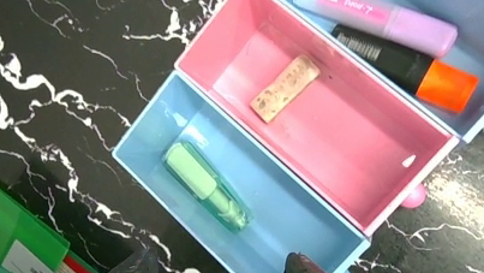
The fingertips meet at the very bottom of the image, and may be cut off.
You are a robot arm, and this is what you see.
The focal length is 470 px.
How far must the jaws travel forward to reach the level of the pink marker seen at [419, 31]? Use a full sentence.
Answer:
Measured along the approach axis, the fingertips are short of the pink marker by 21.2 cm.
left or right of the jaws: the pink marker
Use a full sentence.
Answer:
Relative to my fingers, the pink marker is on my right.
Which way is the pink bin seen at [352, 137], left or right of the gripper jaws? Use a full sentence.
Answer:
Relative to the end effector, the pink bin falls on the right.
